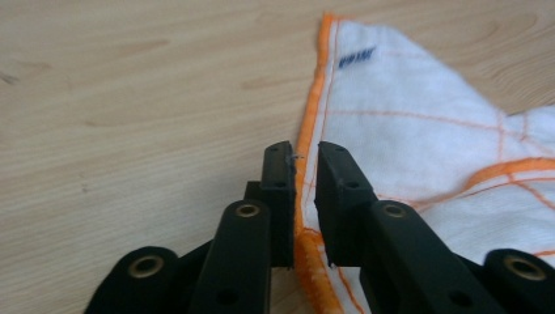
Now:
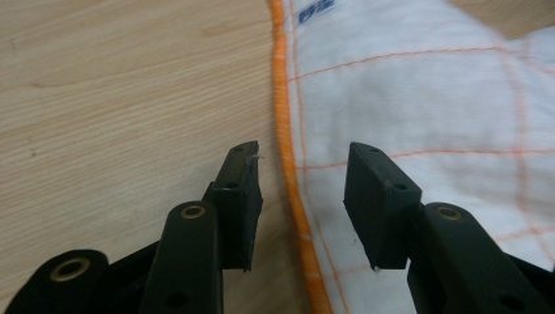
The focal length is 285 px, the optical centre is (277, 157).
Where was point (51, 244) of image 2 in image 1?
[99, 279]
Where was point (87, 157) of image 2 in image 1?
[134, 196]
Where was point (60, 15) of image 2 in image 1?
[113, 58]
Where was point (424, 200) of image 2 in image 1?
hidden
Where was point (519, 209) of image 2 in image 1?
hidden
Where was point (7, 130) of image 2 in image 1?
[61, 165]
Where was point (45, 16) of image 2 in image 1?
[99, 59]
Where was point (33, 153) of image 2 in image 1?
[84, 189]
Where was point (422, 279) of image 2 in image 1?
on the gripper
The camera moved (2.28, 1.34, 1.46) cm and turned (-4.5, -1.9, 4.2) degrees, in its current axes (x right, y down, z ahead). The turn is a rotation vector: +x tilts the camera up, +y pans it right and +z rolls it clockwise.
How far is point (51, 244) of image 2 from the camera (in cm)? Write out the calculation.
Same point in image 1: (99, 279)
Lens distortion: small
With the camera's turn undone = (99, 279) rotated by (4.5, 1.9, -4.2) degrees = (125, 263)
Disparity in x = 125 - 51 = 74 px
Pixels from centre = 125 - 277 = -152 px
Depth = (focal length · move right - pixels from centre · move ahead) / disparity = (285 · 2.28 - (-152) · 1.46) / 74 = (649.8 - (-221.92)) / 74 = 871.72 / 74 = 11.8 cm
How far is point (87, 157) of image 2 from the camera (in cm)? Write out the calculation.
Same point in image 1: (134, 196)
Lens distortion: small
With the camera's turn undone = (134, 196) rotated by (4.5, 1.9, -4.2) degrees = (149, 183)
Disparity in x = 149 - 87 = 62 px
Pixels from centre = 149 - 277 = -128 px
Depth = (focal length · move right - pixels from centre · move ahead) / disparity = (285 · 2.28 - (-128) · 1.46) / 62 = (649.8 - (-186.88)) / 62 = 836.68 / 62 = 13.5 cm
